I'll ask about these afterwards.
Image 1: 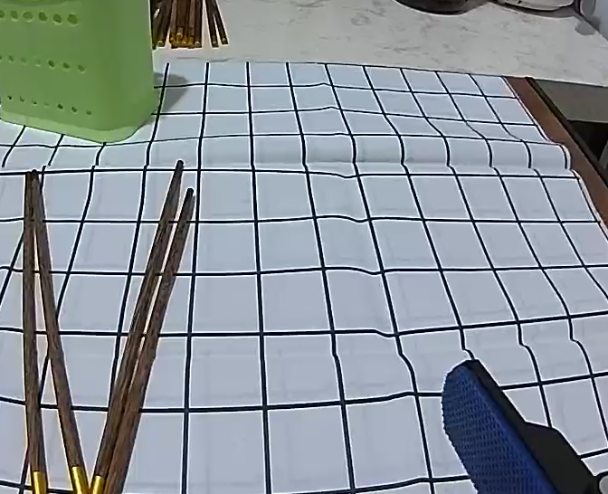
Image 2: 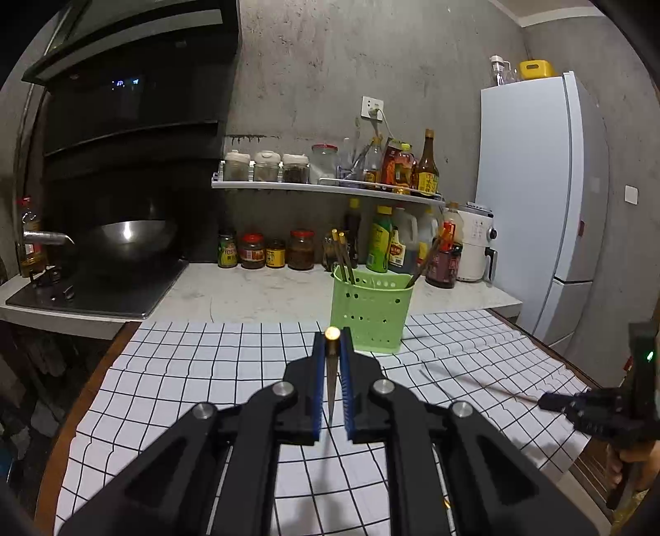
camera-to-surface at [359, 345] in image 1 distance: 31.0 cm.
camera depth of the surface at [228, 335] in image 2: 45.5 cm.
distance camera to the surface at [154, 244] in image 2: 57.2 cm.
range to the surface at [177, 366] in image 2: 33.8 cm.
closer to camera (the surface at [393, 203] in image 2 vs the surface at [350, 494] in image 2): The surface at [350, 494] in image 2.
